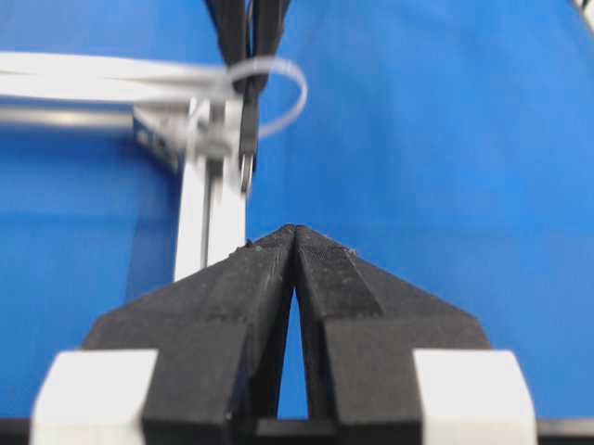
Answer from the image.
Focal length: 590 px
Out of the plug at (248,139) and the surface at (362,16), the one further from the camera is the surface at (362,16).
